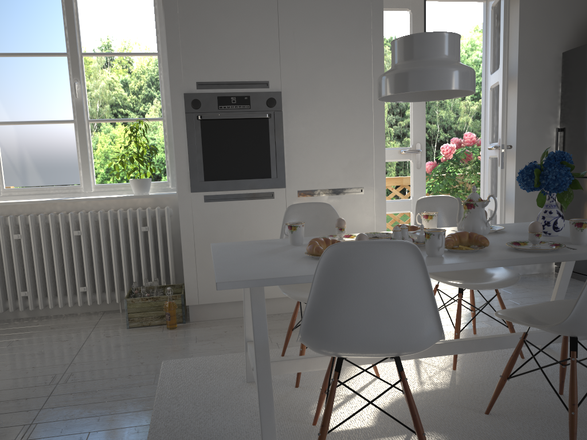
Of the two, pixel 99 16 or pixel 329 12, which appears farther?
pixel 99 16

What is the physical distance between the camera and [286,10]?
3.16 meters

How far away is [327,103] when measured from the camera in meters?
3.29

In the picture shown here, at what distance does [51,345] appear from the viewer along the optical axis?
303 cm

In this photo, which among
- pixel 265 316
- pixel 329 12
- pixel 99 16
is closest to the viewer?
pixel 265 316

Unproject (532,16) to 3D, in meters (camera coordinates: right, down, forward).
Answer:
(1.88, -1.75, 3.99)

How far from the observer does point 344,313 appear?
57.4 inches

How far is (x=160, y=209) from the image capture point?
3590 mm

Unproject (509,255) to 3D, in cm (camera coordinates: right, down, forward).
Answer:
(75, 6, 177)

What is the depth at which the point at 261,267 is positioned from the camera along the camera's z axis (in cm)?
174

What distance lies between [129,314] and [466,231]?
87.5 inches

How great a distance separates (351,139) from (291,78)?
550 mm

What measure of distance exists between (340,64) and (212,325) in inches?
73.6

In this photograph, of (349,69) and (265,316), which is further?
(349,69)

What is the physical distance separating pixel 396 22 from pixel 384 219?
1088 centimetres

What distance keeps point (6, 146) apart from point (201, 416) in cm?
267

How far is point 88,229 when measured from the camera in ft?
11.9

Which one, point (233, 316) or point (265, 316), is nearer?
point (265, 316)

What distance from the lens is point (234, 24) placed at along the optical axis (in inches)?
123

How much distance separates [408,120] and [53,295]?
11.2 metres

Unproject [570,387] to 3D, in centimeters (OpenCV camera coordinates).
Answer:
(92, 49, 168)

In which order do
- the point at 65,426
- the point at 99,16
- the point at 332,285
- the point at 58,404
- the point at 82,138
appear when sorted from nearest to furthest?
the point at 332,285
the point at 65,426
the point at 58,404
the point at 82,138
the point at 99,16

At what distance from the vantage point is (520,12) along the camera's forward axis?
3.97 metres
